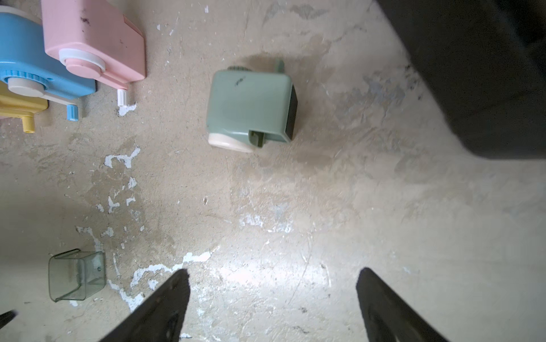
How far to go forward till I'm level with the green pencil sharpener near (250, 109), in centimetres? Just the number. 11
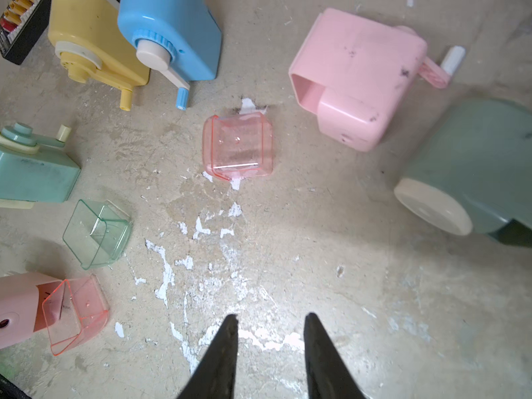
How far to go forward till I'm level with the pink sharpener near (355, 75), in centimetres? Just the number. 10
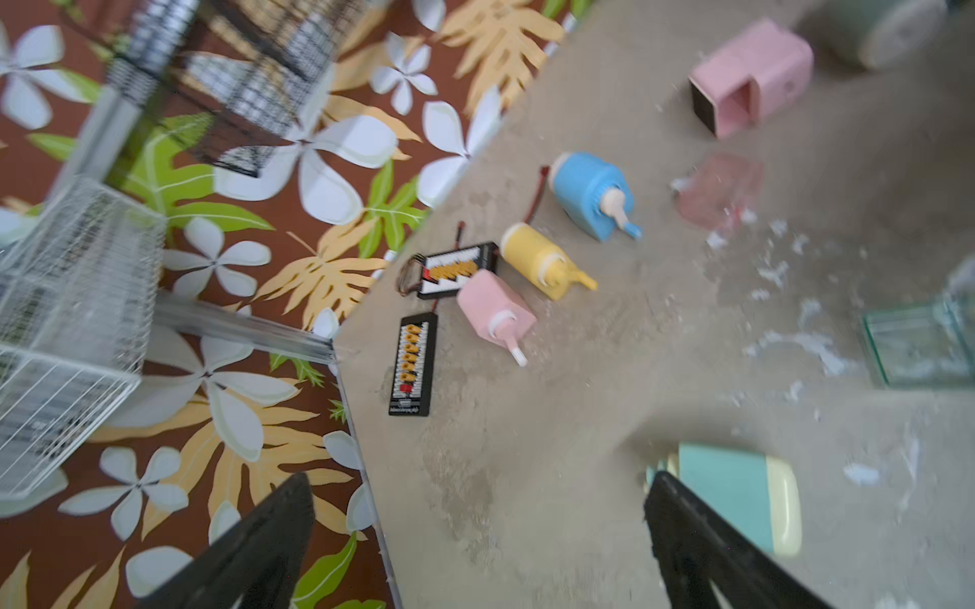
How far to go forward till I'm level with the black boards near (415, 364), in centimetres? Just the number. 35
